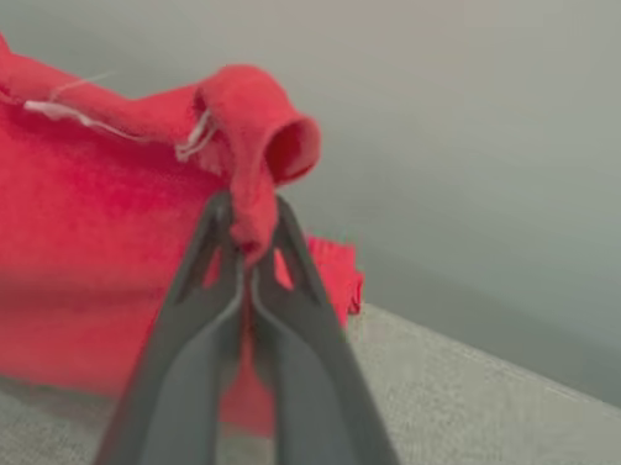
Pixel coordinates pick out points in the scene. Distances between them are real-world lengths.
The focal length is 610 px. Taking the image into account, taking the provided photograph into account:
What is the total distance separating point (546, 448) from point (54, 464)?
0.198 m

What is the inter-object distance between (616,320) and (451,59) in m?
0.237

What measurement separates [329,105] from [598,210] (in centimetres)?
18.4

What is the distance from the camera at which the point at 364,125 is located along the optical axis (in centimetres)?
42.7

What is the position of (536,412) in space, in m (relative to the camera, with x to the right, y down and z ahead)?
(0.097, 0.077, 0.291)

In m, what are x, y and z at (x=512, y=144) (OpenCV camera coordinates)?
(0.126, -0.056, 0.399)

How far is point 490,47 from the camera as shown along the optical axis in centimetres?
35.4

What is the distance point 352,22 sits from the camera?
0.370 m

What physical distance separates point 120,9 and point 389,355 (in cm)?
31.2

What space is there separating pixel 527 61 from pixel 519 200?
0.109 meters

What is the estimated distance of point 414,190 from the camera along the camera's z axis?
0.455m

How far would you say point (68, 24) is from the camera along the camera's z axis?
0.455 metres

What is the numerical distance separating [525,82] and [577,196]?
9.3cm

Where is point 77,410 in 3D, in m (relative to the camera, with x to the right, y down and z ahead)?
(-0.088, 0.067, 0.227)

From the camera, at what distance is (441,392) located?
28.3 centimetres

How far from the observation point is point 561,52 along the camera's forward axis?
0.342m

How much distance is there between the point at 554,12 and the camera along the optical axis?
12.84 inches

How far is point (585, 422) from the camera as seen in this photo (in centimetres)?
29.6
